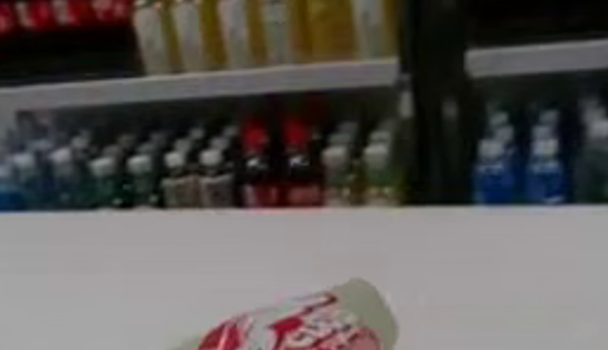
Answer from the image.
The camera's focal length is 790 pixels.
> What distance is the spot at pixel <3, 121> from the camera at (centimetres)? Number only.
166.9
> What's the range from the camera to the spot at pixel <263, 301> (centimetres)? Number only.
46.4
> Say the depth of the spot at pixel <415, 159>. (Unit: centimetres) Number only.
120.2
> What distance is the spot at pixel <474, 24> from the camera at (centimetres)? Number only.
121.4
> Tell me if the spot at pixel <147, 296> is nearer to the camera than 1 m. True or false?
True
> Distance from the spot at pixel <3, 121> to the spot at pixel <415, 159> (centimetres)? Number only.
93.4
